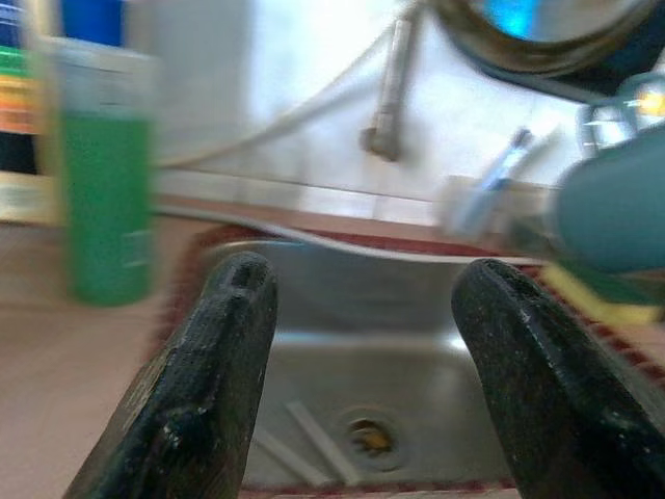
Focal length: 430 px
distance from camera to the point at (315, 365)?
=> 52.8 centimetres
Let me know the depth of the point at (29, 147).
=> 31.9 centimetres
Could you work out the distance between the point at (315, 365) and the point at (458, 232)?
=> 25.9 centimetres
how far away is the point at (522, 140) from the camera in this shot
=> 49.6 centimetres
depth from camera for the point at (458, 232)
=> 56.5 centimetres
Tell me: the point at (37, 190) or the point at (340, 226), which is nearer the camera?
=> the point at (37, 190)
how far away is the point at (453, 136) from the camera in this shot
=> 56.9 centimetres
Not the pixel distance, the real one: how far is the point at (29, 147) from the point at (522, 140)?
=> 49.4 centimetres
